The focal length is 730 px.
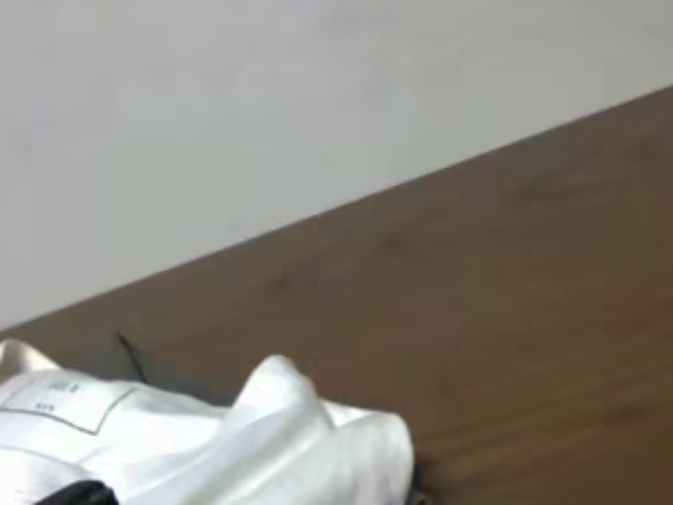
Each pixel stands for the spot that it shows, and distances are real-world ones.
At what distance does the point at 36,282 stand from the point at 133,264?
0.07m

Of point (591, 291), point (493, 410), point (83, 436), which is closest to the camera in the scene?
point (83, 436)

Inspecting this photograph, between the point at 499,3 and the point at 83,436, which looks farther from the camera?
the point at 499,3

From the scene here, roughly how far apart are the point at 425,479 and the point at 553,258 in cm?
18.0

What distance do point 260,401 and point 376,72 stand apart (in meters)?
0.36

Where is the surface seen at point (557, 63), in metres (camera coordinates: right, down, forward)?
(0.186, -0.159, 0.590)

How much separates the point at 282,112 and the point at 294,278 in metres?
0.14

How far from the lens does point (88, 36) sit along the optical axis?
21.92 inches

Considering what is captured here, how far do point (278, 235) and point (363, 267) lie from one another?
0.12m

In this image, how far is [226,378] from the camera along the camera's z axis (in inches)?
18.28

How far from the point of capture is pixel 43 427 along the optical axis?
11.99 inches

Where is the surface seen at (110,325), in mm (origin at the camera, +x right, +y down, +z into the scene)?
(-167, 55, 586)

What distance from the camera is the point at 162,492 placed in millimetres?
249

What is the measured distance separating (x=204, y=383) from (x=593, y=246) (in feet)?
0.84

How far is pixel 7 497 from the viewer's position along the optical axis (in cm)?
26.7

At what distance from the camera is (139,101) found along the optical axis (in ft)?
1.90

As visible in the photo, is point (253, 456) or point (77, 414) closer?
point (253, 456)

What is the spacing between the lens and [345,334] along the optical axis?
1.502 ft

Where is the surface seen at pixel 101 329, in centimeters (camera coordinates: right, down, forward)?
(-17.2, 5.8, 58.3)

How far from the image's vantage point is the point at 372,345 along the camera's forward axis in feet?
1.44

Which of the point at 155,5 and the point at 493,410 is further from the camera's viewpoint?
the point at 155,5

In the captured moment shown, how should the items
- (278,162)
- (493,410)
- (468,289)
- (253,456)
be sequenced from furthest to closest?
1. (278,162)
2. (468,289)
3. (493,410)
4. (253,456)

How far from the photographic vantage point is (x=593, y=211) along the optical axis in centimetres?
47.6
